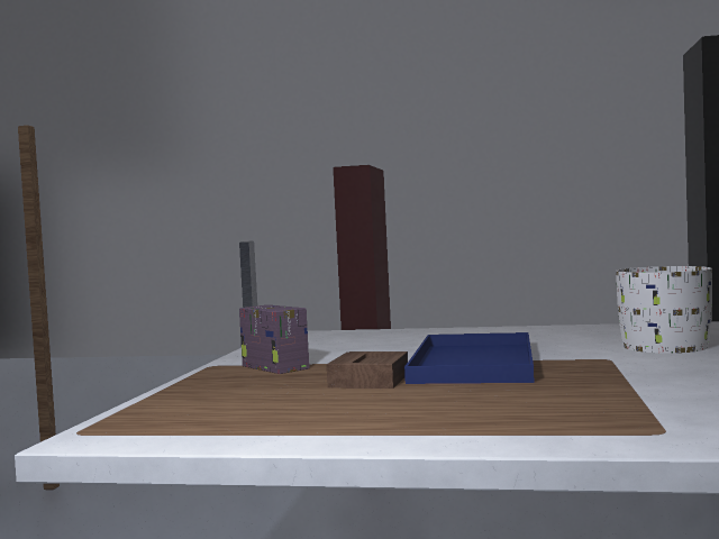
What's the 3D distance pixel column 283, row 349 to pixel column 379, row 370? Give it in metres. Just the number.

0.193

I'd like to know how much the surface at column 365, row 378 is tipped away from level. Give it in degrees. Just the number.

90

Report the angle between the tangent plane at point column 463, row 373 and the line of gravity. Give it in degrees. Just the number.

0

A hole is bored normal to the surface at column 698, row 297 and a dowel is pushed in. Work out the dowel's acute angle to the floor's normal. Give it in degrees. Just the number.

88

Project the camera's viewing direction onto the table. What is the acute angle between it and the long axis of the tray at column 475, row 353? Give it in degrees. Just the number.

11

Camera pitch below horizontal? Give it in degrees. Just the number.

3

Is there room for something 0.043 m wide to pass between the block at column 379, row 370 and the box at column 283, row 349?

Yes.

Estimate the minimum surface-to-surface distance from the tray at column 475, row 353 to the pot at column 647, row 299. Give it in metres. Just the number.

0.139

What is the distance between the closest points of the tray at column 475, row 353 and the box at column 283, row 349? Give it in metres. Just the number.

0.158

